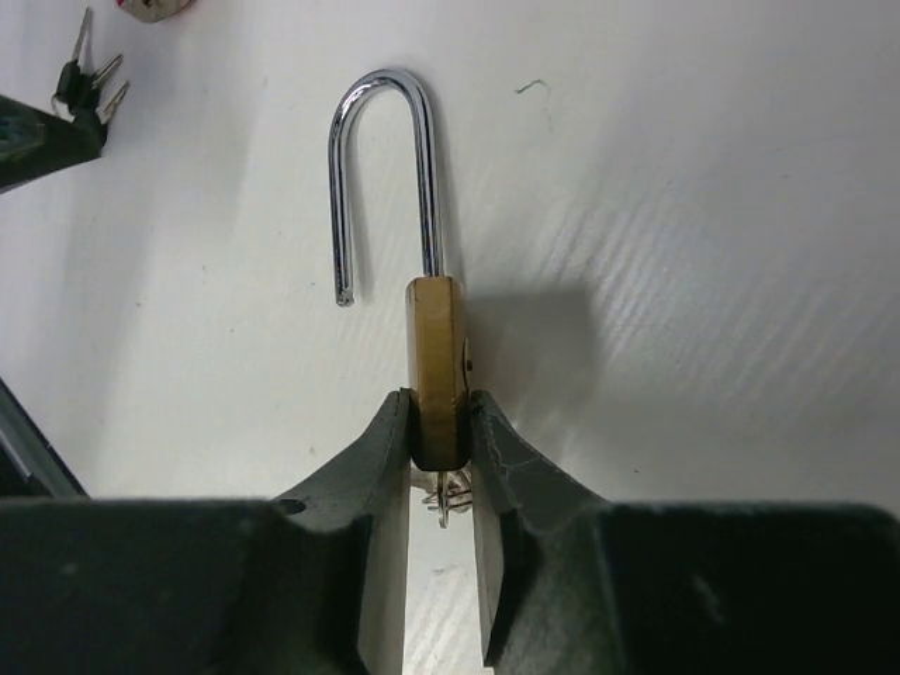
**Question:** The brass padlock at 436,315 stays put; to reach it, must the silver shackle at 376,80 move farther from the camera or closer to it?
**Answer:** closer

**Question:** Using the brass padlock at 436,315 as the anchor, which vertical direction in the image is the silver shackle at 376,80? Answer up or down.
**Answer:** up

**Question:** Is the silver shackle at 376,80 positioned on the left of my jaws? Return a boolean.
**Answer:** true

